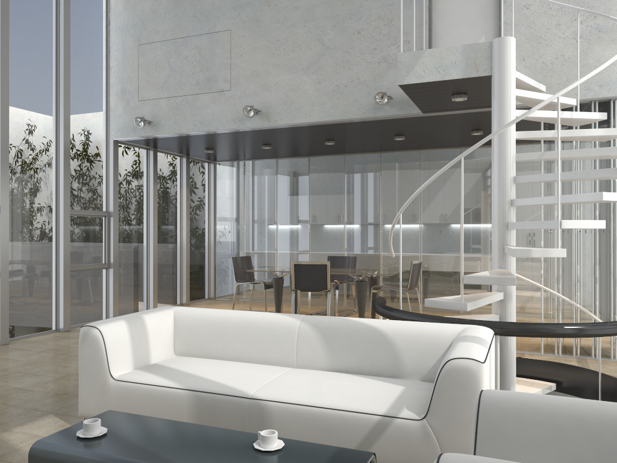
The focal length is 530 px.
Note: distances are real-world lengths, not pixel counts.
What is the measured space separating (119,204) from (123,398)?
17.3 feet

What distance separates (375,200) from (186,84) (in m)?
3.68

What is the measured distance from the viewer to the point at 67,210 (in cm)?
712

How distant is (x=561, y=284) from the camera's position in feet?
18.6

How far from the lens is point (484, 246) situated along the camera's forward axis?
855 centimetres

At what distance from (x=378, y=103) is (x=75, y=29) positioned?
14.5 feet

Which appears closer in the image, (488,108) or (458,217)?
(488,108)

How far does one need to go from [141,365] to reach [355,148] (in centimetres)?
582

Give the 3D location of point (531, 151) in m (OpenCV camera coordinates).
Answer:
(3.45, -1.25, 8.29)

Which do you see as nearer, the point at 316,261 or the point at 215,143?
the point at 316,261

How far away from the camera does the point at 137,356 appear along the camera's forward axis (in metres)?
3.72

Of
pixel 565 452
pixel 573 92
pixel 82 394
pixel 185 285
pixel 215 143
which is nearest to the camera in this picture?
pixel 565 452

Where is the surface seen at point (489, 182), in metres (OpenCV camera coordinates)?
(2.89, -0.77, 8.53)

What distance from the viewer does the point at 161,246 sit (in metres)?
9.12

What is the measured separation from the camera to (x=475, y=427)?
2.01m

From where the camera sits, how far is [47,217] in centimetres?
697

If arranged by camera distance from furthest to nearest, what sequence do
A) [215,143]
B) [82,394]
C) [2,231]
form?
[215,143] → [2,231] → [82,394]

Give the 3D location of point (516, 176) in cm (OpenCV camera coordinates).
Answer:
(179, -47, 462)

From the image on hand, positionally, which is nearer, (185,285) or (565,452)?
(565,452)

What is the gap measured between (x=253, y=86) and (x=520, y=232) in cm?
466

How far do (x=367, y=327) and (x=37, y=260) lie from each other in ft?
16.5

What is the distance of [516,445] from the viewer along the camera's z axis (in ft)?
6.29

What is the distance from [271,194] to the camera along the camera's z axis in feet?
32.8
